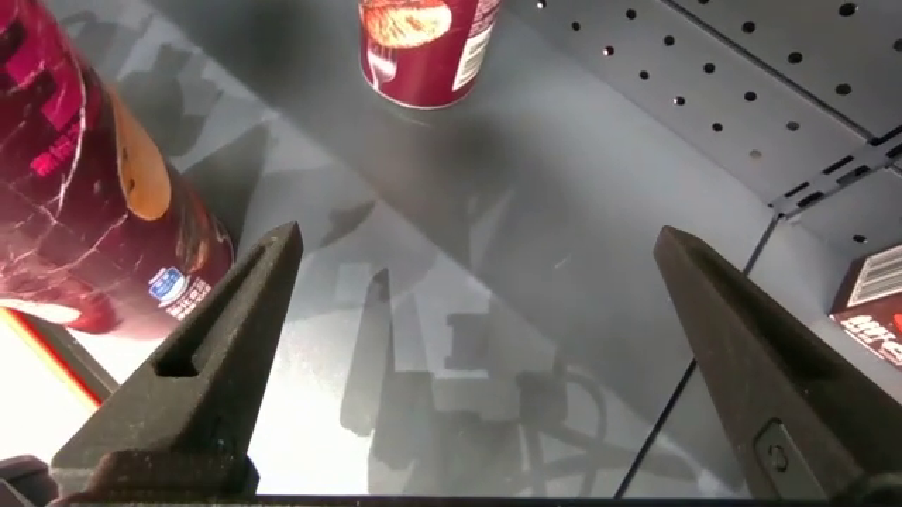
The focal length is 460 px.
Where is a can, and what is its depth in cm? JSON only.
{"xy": [424, 35], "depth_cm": 22.0}
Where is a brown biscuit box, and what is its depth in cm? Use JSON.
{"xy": [866, 311], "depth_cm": 23.6}
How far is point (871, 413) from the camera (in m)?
0.069
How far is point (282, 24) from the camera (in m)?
0.281
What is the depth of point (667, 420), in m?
0.214
